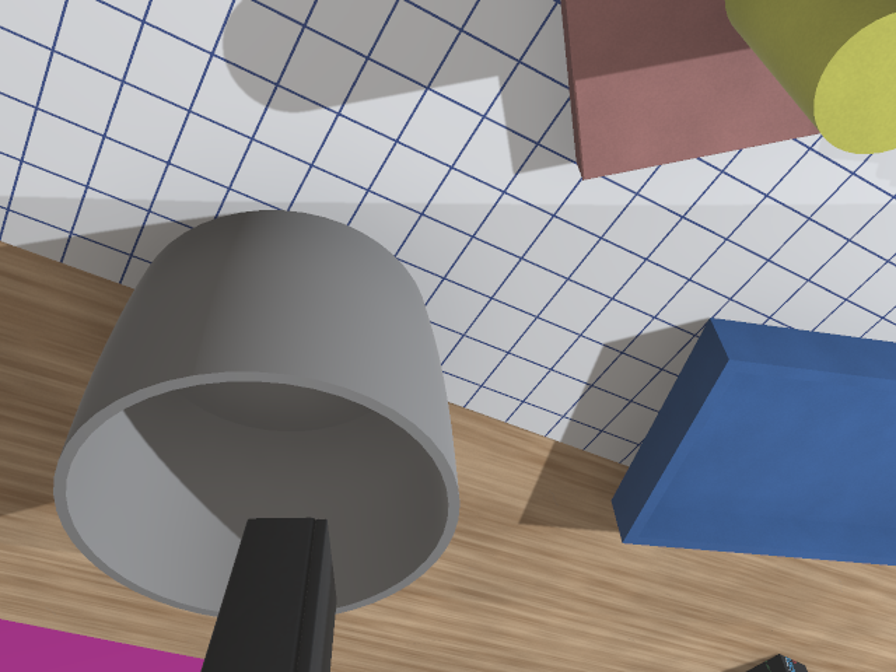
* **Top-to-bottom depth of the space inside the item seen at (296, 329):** 3.2 in
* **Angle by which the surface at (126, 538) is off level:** 89°
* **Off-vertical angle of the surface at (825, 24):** 0°
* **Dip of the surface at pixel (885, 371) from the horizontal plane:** 89°
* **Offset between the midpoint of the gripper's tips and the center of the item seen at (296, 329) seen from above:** 5.4 in
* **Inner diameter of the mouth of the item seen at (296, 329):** 4.5 in
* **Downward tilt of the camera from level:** 49°
